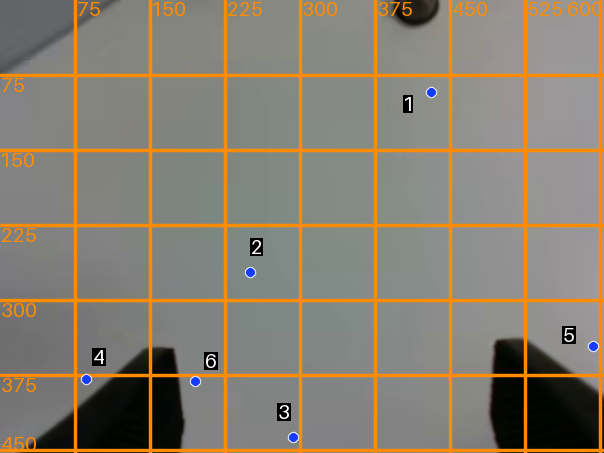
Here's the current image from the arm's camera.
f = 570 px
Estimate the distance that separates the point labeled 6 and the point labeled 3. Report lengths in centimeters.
Around 7.4 cm.
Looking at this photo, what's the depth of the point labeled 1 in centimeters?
The camera is 40.8 cm from the point labeled 1.
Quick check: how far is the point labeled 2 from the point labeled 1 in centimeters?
Looks like 17.9 cm.
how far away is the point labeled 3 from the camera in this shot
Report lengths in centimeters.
36.9 cm or so.
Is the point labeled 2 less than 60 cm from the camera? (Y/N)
Y.
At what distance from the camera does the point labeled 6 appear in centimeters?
38.4 cm from the camera.
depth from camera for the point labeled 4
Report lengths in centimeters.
Roughly 39.3 cm.
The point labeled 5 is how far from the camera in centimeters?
Depth: 36.1 cm.
